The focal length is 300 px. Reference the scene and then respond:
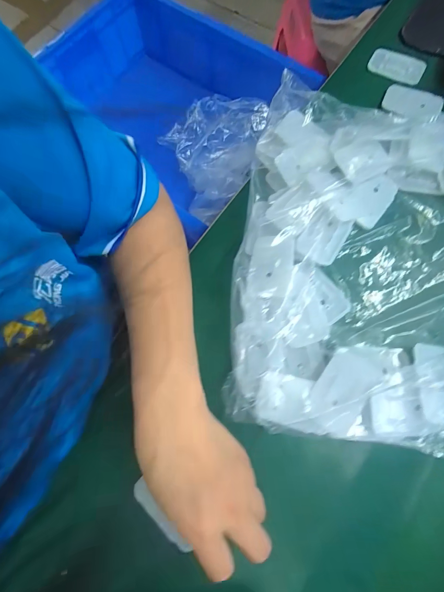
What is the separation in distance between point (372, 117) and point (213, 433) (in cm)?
38.0

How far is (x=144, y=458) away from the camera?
0.198m

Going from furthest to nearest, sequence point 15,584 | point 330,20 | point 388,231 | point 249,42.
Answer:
point 330,20, point 249,42, point 388,231, point 15,584

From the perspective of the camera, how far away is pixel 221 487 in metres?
0.197

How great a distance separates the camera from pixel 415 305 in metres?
0.294

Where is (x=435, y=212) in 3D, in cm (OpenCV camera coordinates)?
(23.8, -9.3, 33.1)

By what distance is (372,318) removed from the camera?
0.296 m

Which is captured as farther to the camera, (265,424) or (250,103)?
(250,103)

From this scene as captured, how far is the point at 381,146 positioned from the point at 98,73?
0.621 m

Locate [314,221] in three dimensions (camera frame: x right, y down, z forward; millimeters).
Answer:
(95, -76, 305)

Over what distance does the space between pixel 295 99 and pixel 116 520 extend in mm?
477

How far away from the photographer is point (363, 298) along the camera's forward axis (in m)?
0.306

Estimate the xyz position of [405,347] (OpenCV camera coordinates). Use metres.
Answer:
(0.178, 0.050, 0.289)

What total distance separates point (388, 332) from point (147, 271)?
0.236 m

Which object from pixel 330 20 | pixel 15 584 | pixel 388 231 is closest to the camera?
pixel 15 584

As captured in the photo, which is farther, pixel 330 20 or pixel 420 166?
pixel 330 20

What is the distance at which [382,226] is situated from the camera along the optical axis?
12.89 inches

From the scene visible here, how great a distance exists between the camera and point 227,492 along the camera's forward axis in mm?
199

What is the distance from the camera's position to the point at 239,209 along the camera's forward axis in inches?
12.96

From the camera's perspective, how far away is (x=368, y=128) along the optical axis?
0.339 meters

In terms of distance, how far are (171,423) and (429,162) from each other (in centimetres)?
38.5

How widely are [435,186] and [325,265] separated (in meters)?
0.166

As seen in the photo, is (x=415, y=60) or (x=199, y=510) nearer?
(x=199, y=510)
